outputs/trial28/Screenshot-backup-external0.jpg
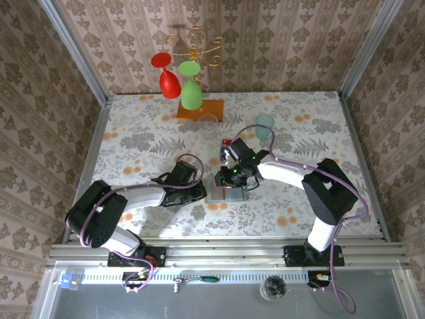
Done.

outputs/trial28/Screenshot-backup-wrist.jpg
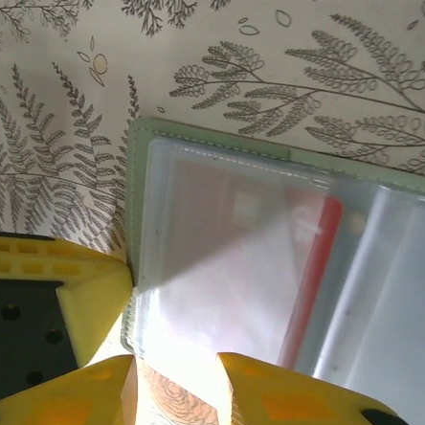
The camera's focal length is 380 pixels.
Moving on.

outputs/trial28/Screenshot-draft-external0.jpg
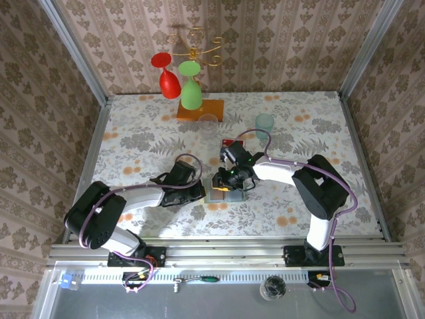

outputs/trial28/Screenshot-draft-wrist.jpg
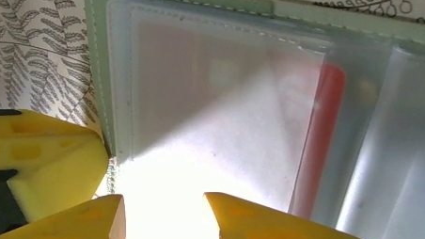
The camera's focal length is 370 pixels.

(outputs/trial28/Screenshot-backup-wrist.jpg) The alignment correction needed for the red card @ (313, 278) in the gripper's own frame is 40 mm right and 13 mm up.
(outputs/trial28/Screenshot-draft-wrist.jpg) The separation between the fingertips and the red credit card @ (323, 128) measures 44 mm.
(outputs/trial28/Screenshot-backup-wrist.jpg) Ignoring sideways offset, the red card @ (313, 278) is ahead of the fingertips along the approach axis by 22 mm.
